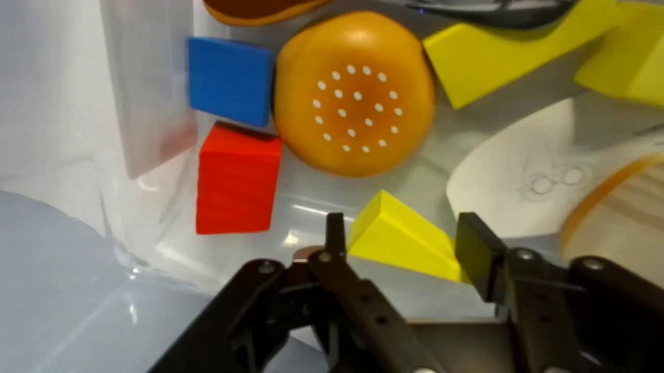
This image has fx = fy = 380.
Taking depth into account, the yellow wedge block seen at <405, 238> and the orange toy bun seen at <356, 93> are 0.06 m apart.
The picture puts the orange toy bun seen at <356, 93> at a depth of 0.15 m.
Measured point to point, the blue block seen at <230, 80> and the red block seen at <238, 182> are 0.05 m apart.
